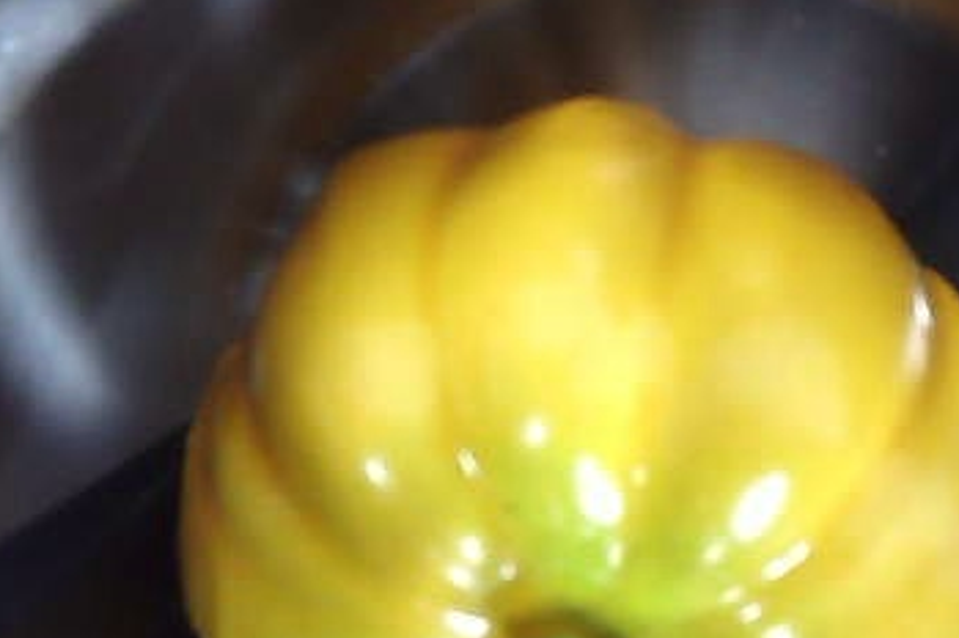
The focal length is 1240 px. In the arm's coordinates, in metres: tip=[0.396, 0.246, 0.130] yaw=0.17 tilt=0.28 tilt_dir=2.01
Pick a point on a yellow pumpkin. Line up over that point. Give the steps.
Yellow pumpkin: at (614, 383)
Spot straight below the gripper: (616, 456)
Offset right in the picture ≈ 0.002 m
Offset up in the picture ≈ 0.020 m
Picture right, in the arm's axes = (cos(yaw), sin(yaw)) = (cos(0.17), sin(0.17)) = (0.986, 0.169)
Picture up, in the arm's axes = (-sin(yaw), cos(yaw)) = (-0.169, 0.986)
Move = offset right × picture right + offset up × picture up = 0.002 × (0.986, 0.169) + 0.020 × (-0.169, 0.986) = (-0.001, 0.020) m
Goal = tip + move = (0.396, 0.246) + (-0.001, 0.020) = (0.395, 0.266) m
Length of the move = √((-0.001)² + 0.020²) = 0.02002 m
Lined up before moving (within 0.02 m)? 0.02002 ≥ 0.02, so no
